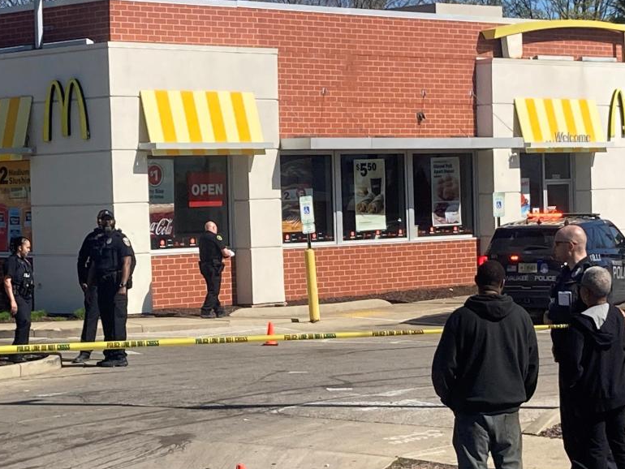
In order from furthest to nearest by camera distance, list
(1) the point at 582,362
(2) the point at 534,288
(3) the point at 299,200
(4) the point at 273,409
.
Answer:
1. (3) the point at 299,200
2. (2) the point at 534,288
3. (4) the point at 273,409
4. (1) the point at 582,362

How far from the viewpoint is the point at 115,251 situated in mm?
16753

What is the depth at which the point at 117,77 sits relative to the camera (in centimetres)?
2333

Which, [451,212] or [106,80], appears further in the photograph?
[451,212]

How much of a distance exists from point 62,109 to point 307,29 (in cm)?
510

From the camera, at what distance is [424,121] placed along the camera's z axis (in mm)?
27789

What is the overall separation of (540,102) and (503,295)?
2116 centimetres

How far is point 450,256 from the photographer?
28695 mm

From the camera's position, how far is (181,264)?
24.6 meters

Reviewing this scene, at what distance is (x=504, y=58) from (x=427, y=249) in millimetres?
4278

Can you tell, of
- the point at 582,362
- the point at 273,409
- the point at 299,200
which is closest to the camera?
the point at 582,362

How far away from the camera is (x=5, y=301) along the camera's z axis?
83.3 ft

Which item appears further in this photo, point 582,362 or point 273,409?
point 273,409

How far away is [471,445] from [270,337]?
15.3 ft

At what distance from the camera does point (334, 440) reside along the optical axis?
39.8 feet

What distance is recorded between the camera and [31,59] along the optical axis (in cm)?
2413

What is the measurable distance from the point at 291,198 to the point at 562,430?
16.7 metres

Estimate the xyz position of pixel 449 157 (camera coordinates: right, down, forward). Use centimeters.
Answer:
(280, -157, 2874)

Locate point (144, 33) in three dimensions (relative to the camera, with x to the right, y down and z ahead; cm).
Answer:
(-291, -347, 2396)

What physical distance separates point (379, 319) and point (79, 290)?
16.9ft

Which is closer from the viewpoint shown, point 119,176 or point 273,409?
point 273,409

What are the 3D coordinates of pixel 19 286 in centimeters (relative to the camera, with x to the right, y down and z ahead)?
(-363, 65, 1710)

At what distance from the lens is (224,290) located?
25163 mm
